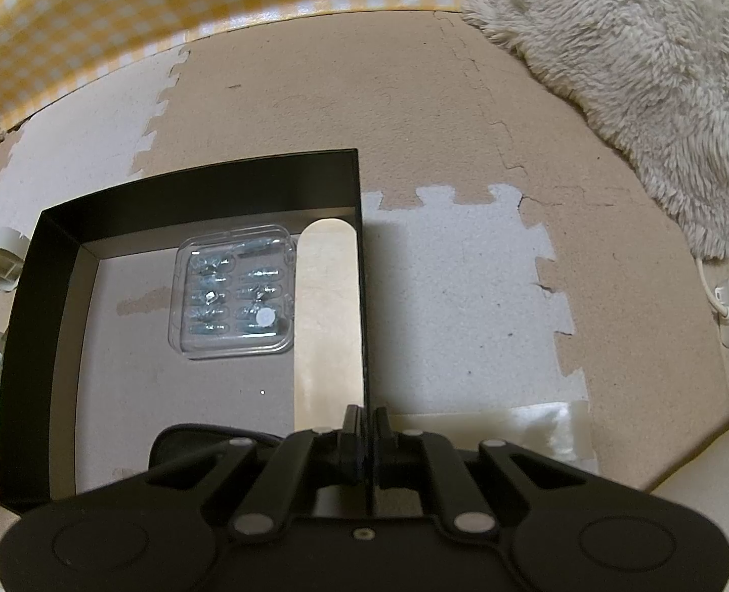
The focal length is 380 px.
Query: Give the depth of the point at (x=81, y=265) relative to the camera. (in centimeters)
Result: 20.2 cm
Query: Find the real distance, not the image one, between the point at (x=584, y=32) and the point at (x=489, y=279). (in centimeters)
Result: 21.5 cm
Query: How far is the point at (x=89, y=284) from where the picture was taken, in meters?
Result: 0.211 m
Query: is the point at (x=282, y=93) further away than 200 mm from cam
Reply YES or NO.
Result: YES
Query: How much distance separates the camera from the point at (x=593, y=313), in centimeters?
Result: 19.6 cm
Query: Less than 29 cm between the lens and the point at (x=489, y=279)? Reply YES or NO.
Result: YES
